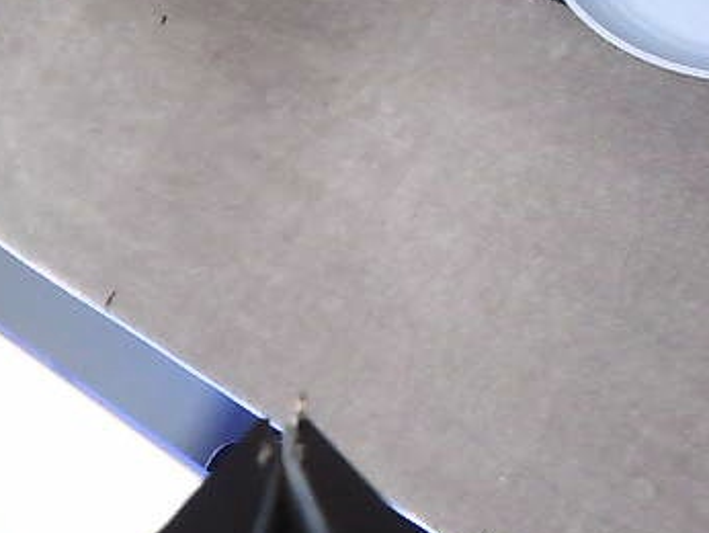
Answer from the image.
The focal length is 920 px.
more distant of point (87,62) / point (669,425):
Point (87,62)
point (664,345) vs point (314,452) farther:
Point (664,345)
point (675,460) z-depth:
37.2 cm
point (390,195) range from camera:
43.6 cm
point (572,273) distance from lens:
40.2 cm
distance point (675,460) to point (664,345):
4.5 cm
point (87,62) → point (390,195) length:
20.2 cm
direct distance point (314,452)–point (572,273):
30.2 cm
